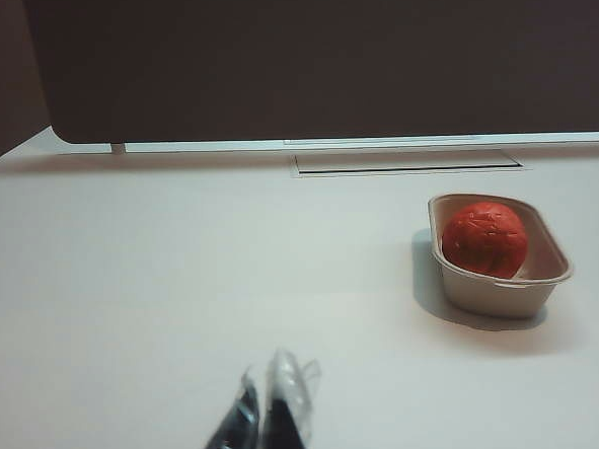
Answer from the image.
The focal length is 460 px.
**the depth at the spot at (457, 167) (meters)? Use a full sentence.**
The distance from the camera to the spot at (457, 167) is 0.764 metres.

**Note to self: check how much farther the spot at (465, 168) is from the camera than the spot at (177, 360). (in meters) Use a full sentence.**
The range offset of the spot at (465, 168) beyond the spot at (177, 360) is 0.404 metres.

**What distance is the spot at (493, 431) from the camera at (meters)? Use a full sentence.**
From the lens, the spot at (493, 431) is about 0.294 metres away.

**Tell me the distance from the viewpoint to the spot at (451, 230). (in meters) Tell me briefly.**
The depth at the spot at (451, 230) is 0.427 metres.

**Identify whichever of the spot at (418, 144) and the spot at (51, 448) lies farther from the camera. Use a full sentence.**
Looking at the spot at (418, 144) and the spot at (51, 448), the one further back is the spot at (418, 144).

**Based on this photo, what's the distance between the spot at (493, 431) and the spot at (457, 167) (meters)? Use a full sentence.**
Measured in 3D, the distance from the spot at (493, 431) to the spot at (457, 167) is 0.541 metres.

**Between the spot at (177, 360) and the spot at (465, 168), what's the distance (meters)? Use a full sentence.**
Going straight from the spot at (177, 360) to the spot at (465, 168) covers 0.581 metres.

